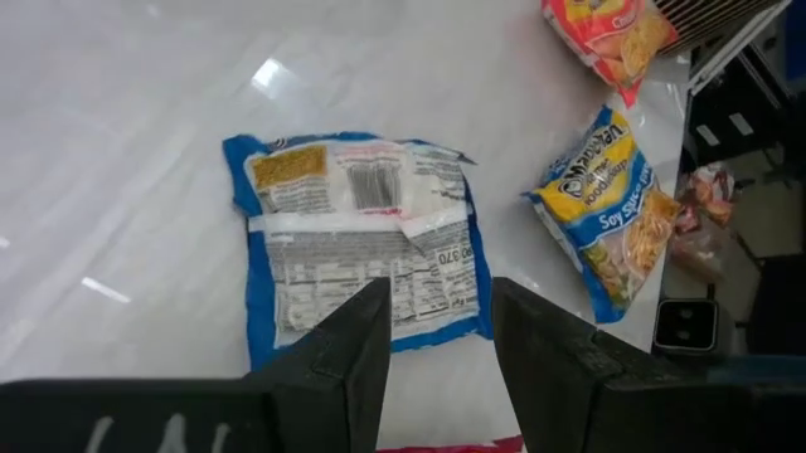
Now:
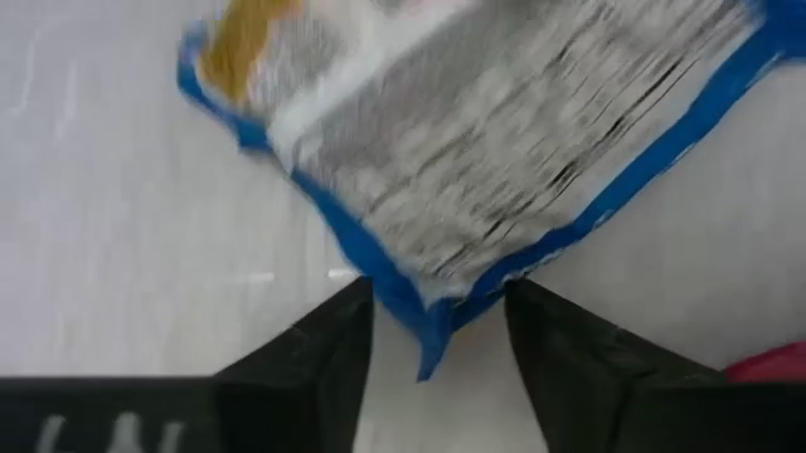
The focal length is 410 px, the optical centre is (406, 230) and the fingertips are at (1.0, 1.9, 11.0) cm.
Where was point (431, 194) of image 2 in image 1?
[319, 294]
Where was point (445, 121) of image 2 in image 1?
[346, 268]
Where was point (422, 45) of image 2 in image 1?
[359, 231]
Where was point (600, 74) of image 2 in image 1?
[416, 292]
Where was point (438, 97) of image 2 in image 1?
[351, 256]
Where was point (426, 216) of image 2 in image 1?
[312, 303]
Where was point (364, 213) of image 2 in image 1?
[284, 281]
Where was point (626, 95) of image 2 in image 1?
[421, 307]
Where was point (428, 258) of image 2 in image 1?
[298, 322]
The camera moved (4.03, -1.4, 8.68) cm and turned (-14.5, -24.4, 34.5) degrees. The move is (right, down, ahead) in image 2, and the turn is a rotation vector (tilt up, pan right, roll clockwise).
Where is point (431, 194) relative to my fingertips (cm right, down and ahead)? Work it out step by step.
In image 1: (319, 294)
Lens distortion: small
With the camera's turn undone = (319, 294) rotated by (14.5, 24.4, -34.5) degrees = (508, 180)
Shift in x = 508 - 431 = 77 px
Pixels from centre = 508 - 406 = 102 px
Depth = (focal length × move right - pixels from centre × move ahead) / shift = (410 × 4.03 - 102 × 8.68) / 77 = (1652.3 - 885.36) / 77 = 766.94 / 77 = 10.0 cm
Right of the camera = (x - centre x) × depth / focal length = (431 - 406) × 10.0 / 410 = 0.6 cm
Down from the camera = (y - centre y) × depth / focal length = (194 - 230) × 10.0 / 410 = -0.9 cm
Offset = (right, down, depth) - fingertips = (0.6, -0.9, 10.0) - (1.0, 1.9, 11.0) = (-0.4, -2.8, -1.0) cm
Between the fingers? no
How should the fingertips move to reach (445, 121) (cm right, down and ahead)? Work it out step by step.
In image 1: (346, 268)
Lens distortion: small
With the camera's turn undone = (346, 268) rotated by (14.5, 24.4, -34.5) degrees = (516, 143)
Shift in x = 516 - 445 = 71 px
Pixels from centre = 516 - 406 = 110 px
Depth = (focal length × move right - pixels from centre × move ahead) / shift = (410 × 4.03 - 110 × 8.68) / 71 = (1652.3 - 954.8) / 71 = 697.5 / 71 = 9.8 cm
Right of the camera = (x - centre x) × depth / focal length = (445 - 406) × 9.8 / 410 = 0.9 cm
Down from the camera = (y - centre y) × depth / focal length = (121 - 230) × 9.8 / 410 = -2.6 cm
Offset = (right, down, depth) - fingertips = (0.9, -2.6, 9.8) - (1.0, 1.9, 11.0) = (-0.1, -4.5, -1.2) cm
Between the fingers? no
